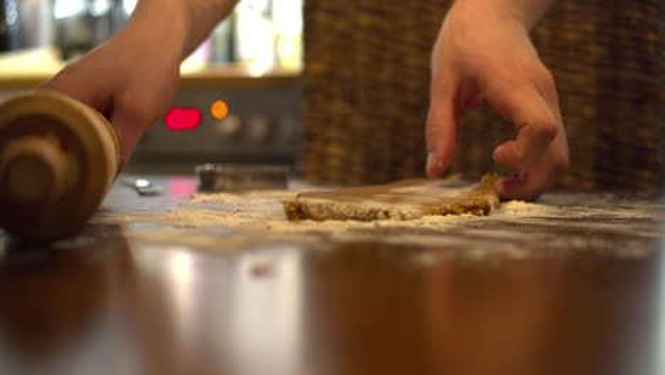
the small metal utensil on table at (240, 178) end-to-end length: 3.0 in
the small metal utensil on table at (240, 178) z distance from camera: 34.3 in
